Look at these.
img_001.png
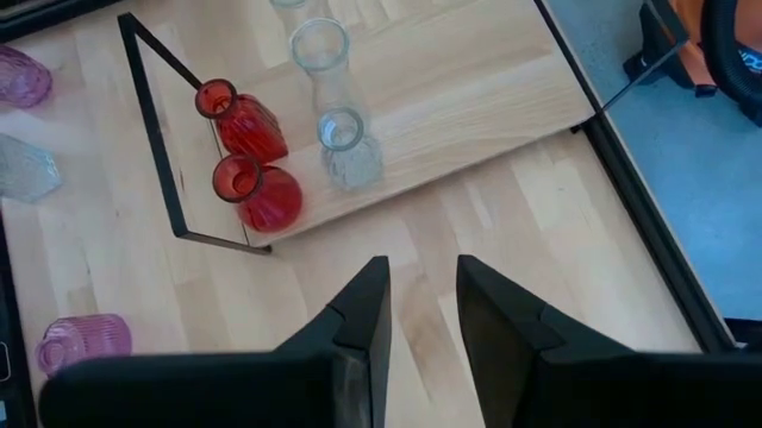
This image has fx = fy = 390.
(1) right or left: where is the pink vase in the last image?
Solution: left
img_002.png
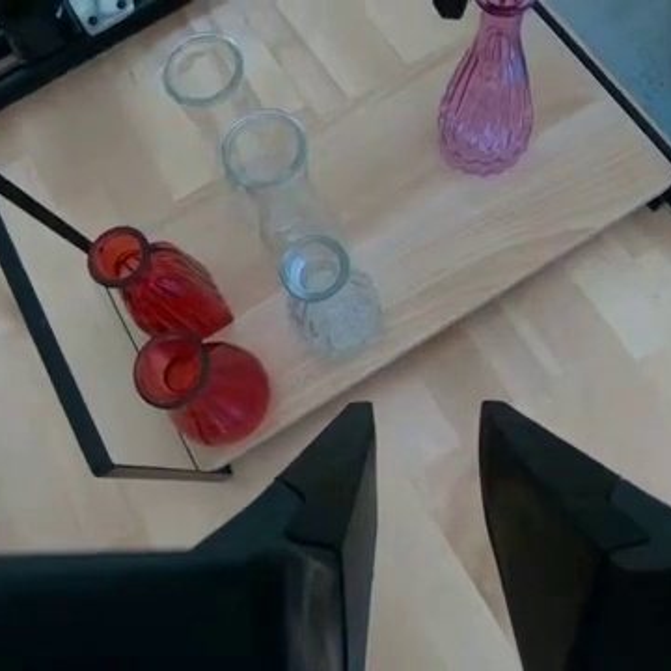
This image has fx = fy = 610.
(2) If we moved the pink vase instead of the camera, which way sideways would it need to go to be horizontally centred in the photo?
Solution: left
